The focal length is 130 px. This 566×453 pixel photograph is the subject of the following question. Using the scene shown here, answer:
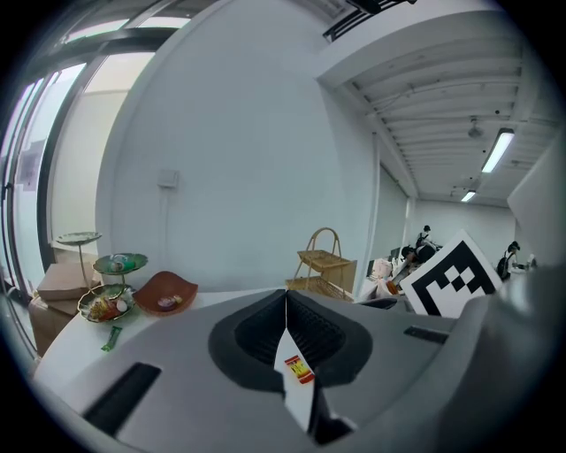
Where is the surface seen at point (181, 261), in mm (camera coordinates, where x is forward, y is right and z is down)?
(540, -500, 176)

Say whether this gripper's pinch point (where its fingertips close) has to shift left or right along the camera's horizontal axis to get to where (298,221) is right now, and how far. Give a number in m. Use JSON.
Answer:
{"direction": "right", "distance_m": 0.080}

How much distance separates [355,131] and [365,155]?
30.2 centimetres

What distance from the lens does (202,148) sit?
526 millimetres

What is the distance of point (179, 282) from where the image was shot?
446 mm

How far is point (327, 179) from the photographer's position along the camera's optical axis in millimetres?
981

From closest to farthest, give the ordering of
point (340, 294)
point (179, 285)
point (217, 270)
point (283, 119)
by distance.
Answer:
point (179, 285)
point (340, 294)
point (217, 270)
point (283, 119)

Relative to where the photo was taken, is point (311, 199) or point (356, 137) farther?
point (356, 137)

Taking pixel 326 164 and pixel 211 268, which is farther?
pixel 326 164

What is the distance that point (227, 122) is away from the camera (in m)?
0.561

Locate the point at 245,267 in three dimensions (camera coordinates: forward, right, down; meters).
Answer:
(0.718, -0.224, 0.240)

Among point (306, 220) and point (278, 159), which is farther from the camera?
point (306, 220)

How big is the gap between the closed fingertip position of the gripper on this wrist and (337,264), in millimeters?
431

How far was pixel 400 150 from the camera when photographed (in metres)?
1.789

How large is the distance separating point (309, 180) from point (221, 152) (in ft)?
1.903

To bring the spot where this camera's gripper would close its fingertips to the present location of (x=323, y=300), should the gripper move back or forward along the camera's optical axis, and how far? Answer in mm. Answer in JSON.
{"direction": "back", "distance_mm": 22}

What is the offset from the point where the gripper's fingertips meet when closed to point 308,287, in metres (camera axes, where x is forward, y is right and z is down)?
(0.530, 0.110, 0.268)

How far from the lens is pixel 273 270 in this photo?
82.1 cm

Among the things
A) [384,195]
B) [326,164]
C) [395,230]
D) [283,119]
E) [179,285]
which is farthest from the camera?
[395,230]

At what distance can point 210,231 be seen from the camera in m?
0.601

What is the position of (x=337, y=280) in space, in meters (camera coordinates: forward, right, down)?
(1.214, 0.515, 0.542)

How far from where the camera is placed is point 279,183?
77.1 centimetres

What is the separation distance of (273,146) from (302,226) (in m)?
0.539

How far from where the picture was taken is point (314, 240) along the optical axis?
51.8 centimetres

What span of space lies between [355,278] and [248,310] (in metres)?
1.778

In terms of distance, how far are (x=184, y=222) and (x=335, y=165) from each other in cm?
111.9

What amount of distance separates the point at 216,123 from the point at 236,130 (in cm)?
11.1
